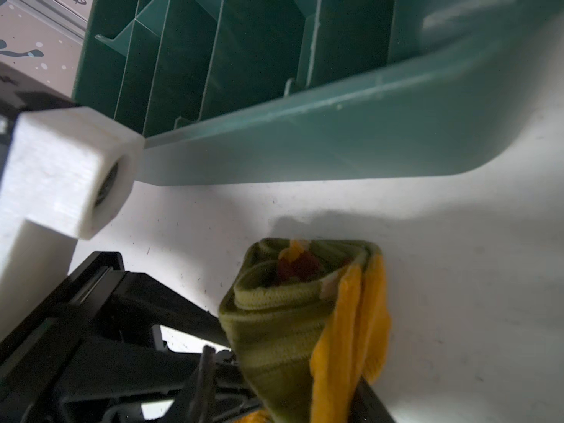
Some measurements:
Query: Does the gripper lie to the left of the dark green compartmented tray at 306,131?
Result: yep
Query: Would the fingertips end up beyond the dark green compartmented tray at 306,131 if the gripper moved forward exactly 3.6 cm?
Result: yep
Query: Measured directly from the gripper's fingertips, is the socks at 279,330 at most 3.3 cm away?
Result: yep
